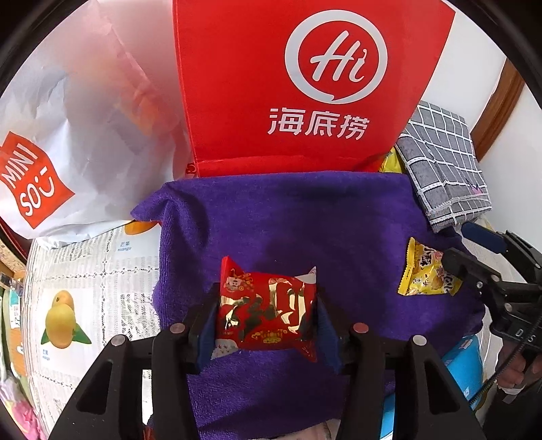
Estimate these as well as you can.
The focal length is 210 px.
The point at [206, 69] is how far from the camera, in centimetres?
10.0cm.
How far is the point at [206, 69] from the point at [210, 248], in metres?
0.147m.
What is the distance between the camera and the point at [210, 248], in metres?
0.182m.
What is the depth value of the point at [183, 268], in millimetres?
151mm.
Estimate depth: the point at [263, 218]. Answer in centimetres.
20.2cm.
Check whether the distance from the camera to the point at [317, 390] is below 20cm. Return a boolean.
True
